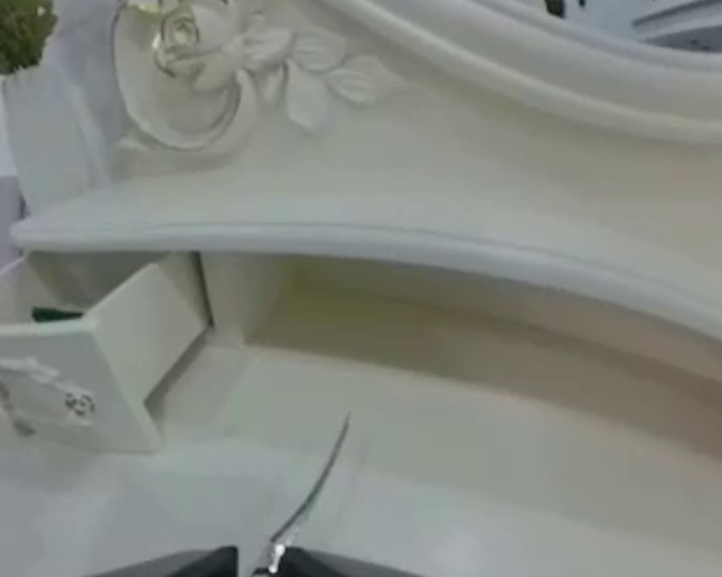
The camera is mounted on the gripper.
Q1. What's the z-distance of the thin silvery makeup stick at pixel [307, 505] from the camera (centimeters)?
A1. 12.3 centimeters.

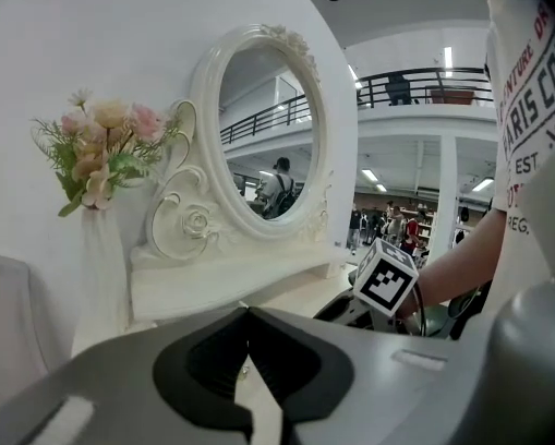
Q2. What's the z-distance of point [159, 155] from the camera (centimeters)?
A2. 19.9 centimeters.

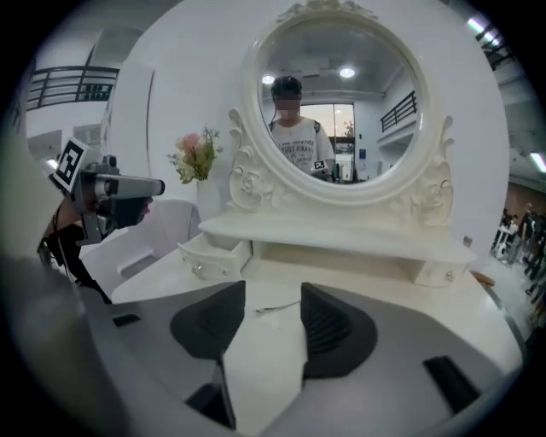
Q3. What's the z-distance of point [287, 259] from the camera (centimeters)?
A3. 32.3 centimeters.

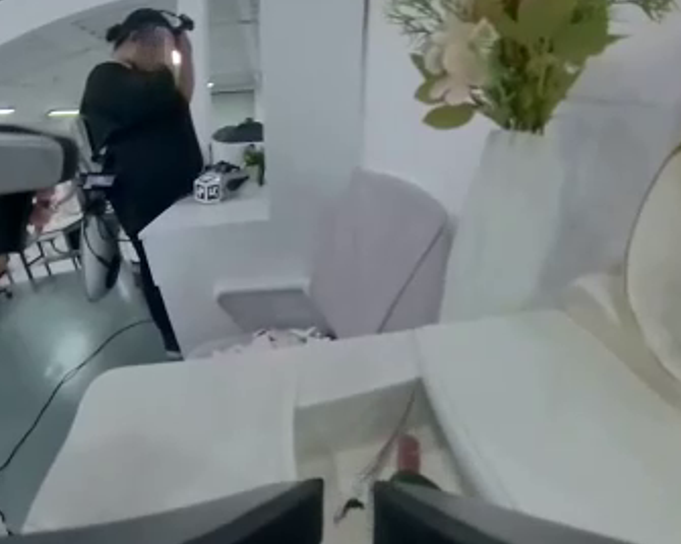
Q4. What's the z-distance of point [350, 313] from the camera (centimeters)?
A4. 60.4 centimeters.

